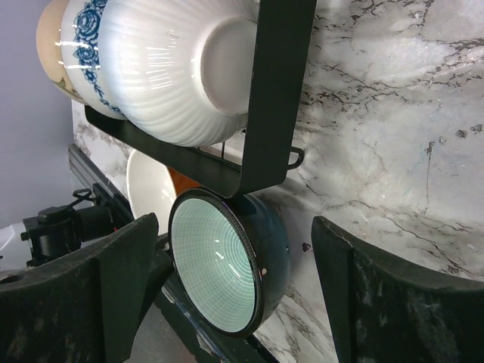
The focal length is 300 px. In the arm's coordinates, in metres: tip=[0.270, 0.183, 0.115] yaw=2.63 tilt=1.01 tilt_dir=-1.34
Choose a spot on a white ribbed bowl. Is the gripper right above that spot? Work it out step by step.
White ribbed bowl: at (177, 58)
Spot straight below the gripper: (338, 190)
Offset right in the picture ≈ -0.034 m
Offset up in the picture ≈ 0.083 m
Picture right, in the arm's axes = (cos(yaw), sin(yaw)) = (cos(2.63), sin(2.63)) = (-0.872, 0.490)
Picture up, in the arm's axes = (-sin(yaw), cos(yaw)) = (-0.490, -0.872)
Move = offset right * picture right + offset up * picture up = -0.034 * (-0.872, 0.490) + 0.083 * (-0.490, -0.872) = (-0.011, -0.089) m
New position = tip + move = (0.270, 0.183) + (-0.011, -0.089) = (0.259, 0.094) m
Distance to move = sqrt((-0.011)^2 + (-0.089)^2) = 0.090 m
Lined up (within 0.02 m)? 0.090 >= 0.02, so no
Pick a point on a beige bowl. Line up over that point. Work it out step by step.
Beige bowl: at (51, 18)
Spot straight below the gripper: (338, 190)
Offset right in the picture ≈ -0.226 m
Offset up in the picture ≈ 0.148 m
Picture right, in the arm's axes = (cos(yaw), sin(yaw)) = (cos(2.63), sin(2.63)) = (-0.872, 0.490)
Picture up, in the arm's axes = (-sin(yaw), cos(yaw)) = (-0.490, -0.872)
Move = offset right * picture right + offset up * picture up = -0.226 * (-0.872, 0.490) + 0.148 * (-0.490, -0.872) = (0.125, -0.240) m
New position = tip + move = (0.270, 0.183) + (0.125, -0.240) = (0.395, -0.057) m
Distance to move = sqrt(0.125^2 + (-0.240)^2) = 0.271 m
Already lined up (within 0.02 m)? 0.271 >= 0.02, so no
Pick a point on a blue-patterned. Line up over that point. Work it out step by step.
Blue-patterned: at (88, 20)
Spot straight below the gripper: (338, 190)
Offset right in the picture ≈ -0.141 m
Offset up in the picture ≈ 0.126 m
Picture right, in the arm's axes = (cos(yaw), sin(yaw)) = (cos(2.63), sin(2.63)) = (-0.872, 0.490)
Picture up, in the arm's axes = (-sin(yaw), cos(yaw)) = (-0.490, -0.872)
Move = offset right * picture right + offset up * picture up = -0.141 * (-0.872, 0.490) + 0.126 * (-0.490, -0.872) = (0.061, -0.179) m
New position = tip + move = (0.270, 0.183) + (0.061, -0.179) = (0.331, 0.004) m
Distance to move = sqrt(0.061^2 + (-0.179)^2) = 0.189 m
Already lined up (within 0.02 m)? 0.189 >= 0.02, so no
